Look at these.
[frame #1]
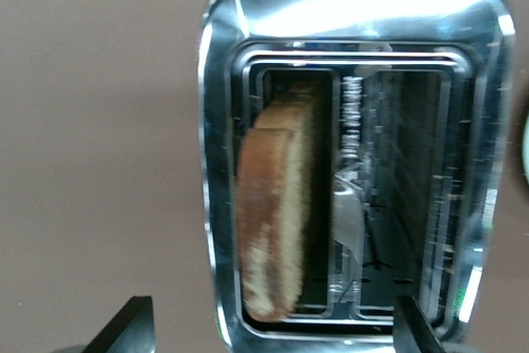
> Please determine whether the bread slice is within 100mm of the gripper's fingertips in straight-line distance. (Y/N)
Y
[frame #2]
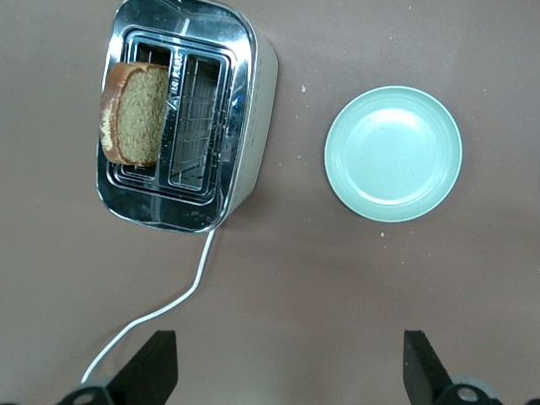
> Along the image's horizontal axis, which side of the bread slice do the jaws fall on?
right
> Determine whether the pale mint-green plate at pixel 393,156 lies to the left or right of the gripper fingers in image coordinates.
right
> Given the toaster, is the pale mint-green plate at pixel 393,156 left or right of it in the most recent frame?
right
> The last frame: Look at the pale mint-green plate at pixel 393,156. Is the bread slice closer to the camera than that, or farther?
closer
